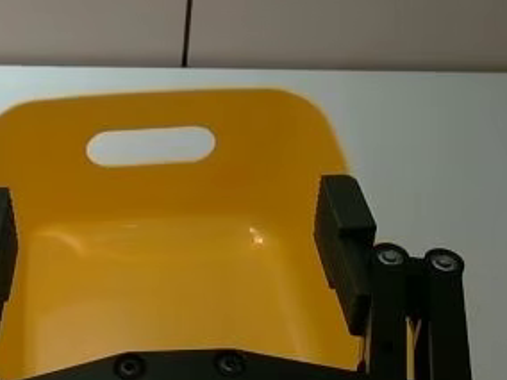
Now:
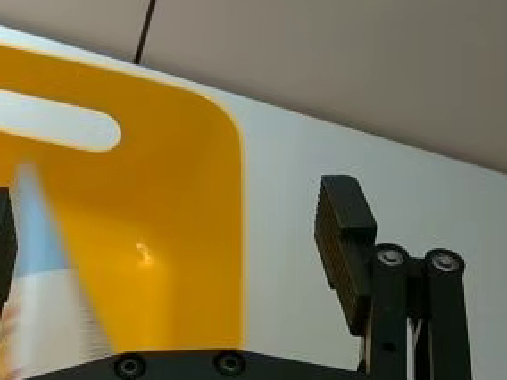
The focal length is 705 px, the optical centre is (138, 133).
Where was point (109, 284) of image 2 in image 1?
[235, 266]
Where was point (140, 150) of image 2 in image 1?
[234, 150]
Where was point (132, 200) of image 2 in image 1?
[234, 190]
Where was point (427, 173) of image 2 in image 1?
[468, 94]
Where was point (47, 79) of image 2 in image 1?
[147, 109]
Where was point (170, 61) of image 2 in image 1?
[215, 55]
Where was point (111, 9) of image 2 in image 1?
[153, 25]
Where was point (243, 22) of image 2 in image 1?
[275, 5]
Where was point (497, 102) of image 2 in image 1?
out of view
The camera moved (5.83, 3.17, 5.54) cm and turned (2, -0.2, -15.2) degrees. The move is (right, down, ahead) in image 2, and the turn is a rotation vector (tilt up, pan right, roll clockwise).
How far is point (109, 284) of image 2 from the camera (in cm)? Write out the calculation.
Same point in image 1: (235, 266)
Lens distortion: small
Without the rotation = (235, 266) rotated by (-2, 0.2, 15.2) degrees = (196, 313)
Parallax in x = 196 - 109 = 87 px
Pixels from centre = 196 - 138 = 58 px
Depth = (focal length * move right - pixels from centre * move ahead) / parallax = (705 * 5.83 - 58 * 5.54) / 87 = (4110.15 - 321.32) / 87 = 3788.83 / 87 = 43.5 cm
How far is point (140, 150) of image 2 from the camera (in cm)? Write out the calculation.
Same point in image 1: (234, 150)
Lens distortion: small
Without the rotation = (234, 150) rotated by (-2, 0.2, 15.2) degrees = (226, 199)
Parallax in x = 226 - 140 = 86 px
Pixels from centre = 226 - 138 = 88 px
Depth = (focal length * move right - pixels from centre * move ahead) / parallax = (705 * 5.83 - 88 * 5.54) / 86 = (4110.15 - 487.52) / 86 = 3622.63 / 86 = 42.1 cm
